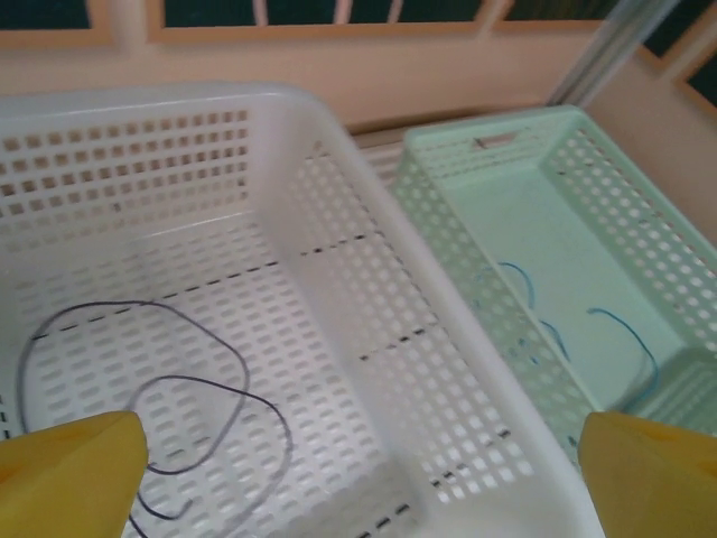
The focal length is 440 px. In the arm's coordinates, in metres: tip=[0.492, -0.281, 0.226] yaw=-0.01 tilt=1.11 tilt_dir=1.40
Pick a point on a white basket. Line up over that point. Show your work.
White basket: pixel (220, 201)
Where the gripper would land: (249, 530)
Gap right in the image ≈ -0.057 m
Gap up in the image ≈ 0.224 m
Image right, in the arm's axes = (cos(yaw), sin(yaw)) = (cos(-0.01), sin(-0.01)) = (1.000, -0.010)
Image up, in the arm's axes = (-sin(yaw), cos(yaw)) = (0.010, 1.000)
Move = gap right × image right + gap up × image up = -0.057 × (1.000, -0.010) + 0.224 × (0.010, 1.000) = (-0.055, 0.225) m
New position = tip + move = (0.492, -0.281) + (-0.055, 0.225) = (0.437, -0.056) m
Distance to move = √((-0.055)² + 0.225²) = 0.232 m
Lined up to begin with (within 0.02 m)? 0.232 ≥ 0.02, so no
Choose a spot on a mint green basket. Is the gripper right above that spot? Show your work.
Mint green basket: pixel (584, 274)
Where the gripper would land: (249, 530)
Gap right in the image ≈ 0.312 m
Gap up in the image ≈ 0.243 m
Image right, in the arm's axes = (cos(yaw), sin(yaw)) = (cos(-0.01), sin(-0.01)) = (1.000, -0.010)
Image up, in the arm's axes = (-sin(yaw), cos(yaw)) = (0.010, 1.000)
Move = gap right × image right + gap up × image up = 0.312 × (1.000, -0.010) + 0.243 × (0.010, 1.000) = (0.314, 0.240) m
New position = tip + move = (0.492, -0.281) + (0.314, 0.240) = (0.806, -0.041) m
Distance to move = √(0.314² + 0.240²) = 0.395 m
Lined up (within 0.02 m)? 0.395 ≥ 0.02, so no
